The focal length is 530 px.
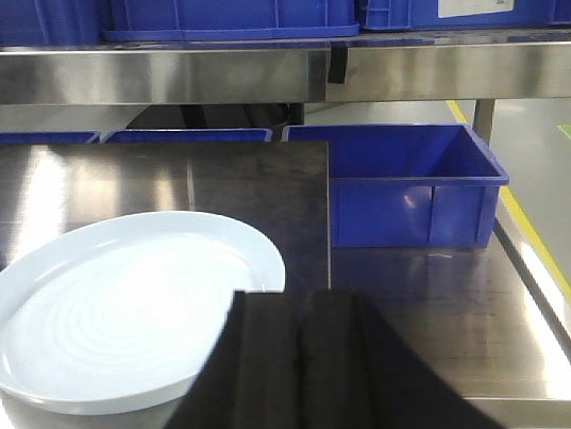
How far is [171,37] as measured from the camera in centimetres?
70.8

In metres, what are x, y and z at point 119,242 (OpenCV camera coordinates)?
(-0.123, 0.020, 0.398)

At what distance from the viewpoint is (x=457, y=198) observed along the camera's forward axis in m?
1.049

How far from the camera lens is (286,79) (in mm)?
551

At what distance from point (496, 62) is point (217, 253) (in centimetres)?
34.8

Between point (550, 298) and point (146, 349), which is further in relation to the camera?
point (550, 298)

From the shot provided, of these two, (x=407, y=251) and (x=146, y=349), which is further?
(x=407, y=251)

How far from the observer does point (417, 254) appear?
1.088 metres

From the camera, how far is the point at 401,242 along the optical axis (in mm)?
1105

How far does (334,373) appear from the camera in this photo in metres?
0.089

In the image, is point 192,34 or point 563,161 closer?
point 192,34

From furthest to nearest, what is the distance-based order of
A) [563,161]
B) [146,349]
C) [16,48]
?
[563,161] → [16,48] → [146,349]

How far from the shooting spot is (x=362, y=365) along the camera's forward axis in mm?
91

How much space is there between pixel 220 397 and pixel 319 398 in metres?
0.015

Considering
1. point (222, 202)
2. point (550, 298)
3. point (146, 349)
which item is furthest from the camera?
point (550, 298)

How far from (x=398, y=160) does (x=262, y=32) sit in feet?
2.232

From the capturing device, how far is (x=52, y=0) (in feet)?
2.005

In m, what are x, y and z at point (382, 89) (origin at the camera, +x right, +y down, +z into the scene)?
(0.102, -0.132, 0.551)

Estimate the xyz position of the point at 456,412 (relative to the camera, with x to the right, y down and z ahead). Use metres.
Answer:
(0.024, 0.028, 0.076)

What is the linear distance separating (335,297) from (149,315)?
0.245 metres

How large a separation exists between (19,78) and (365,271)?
0.704m

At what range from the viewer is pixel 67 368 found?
297 millimetres

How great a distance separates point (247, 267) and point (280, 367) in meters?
0.281
